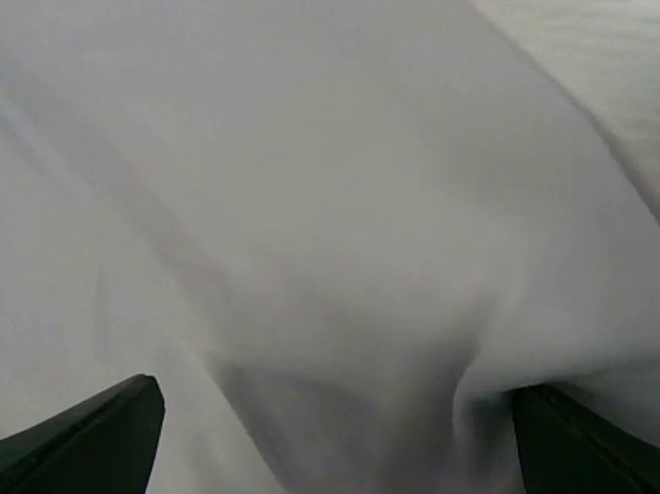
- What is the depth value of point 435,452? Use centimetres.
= 15.8
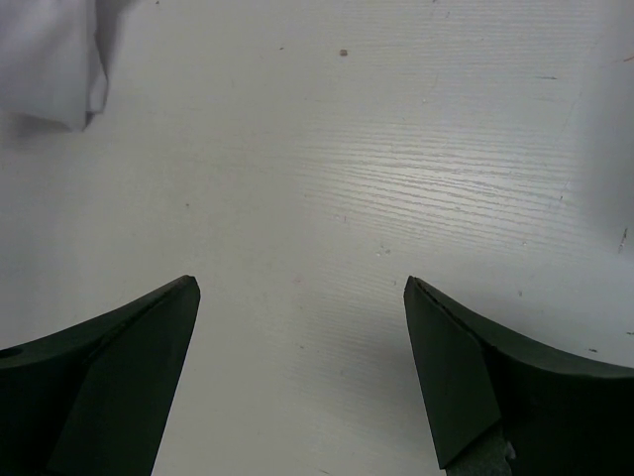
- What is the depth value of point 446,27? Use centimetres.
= 27.0
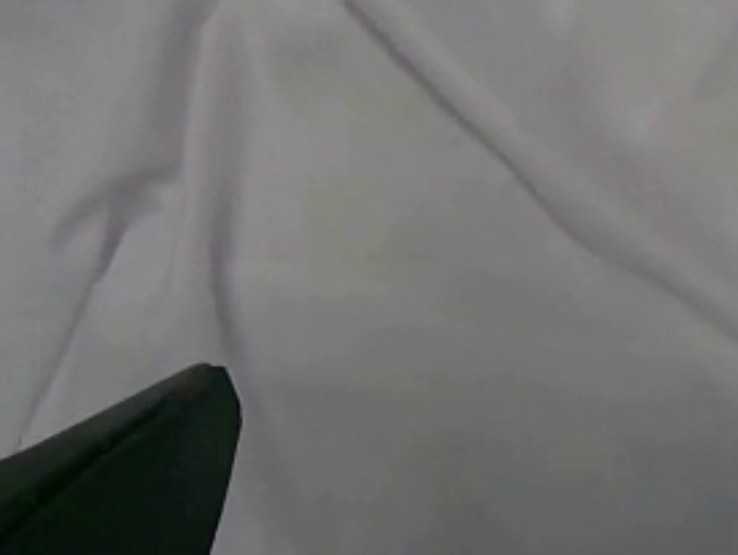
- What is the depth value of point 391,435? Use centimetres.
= 26.4
